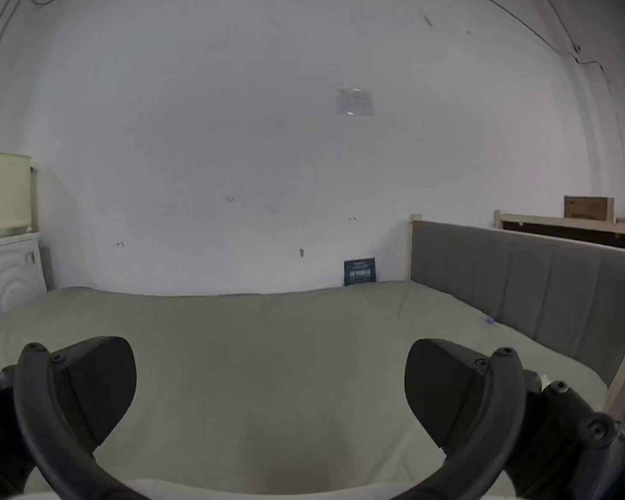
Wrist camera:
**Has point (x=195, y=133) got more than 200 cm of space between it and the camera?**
nope

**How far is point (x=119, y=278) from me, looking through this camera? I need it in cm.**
About 103 cm.

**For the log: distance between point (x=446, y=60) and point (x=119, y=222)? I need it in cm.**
Around 233 cm, point to point.

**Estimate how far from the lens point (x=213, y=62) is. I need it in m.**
Roughly 0.93 m from the viewpoint.

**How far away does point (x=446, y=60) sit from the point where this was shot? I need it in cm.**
119 cm.

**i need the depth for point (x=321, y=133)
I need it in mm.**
It's roughly 1124 mm from the lens.

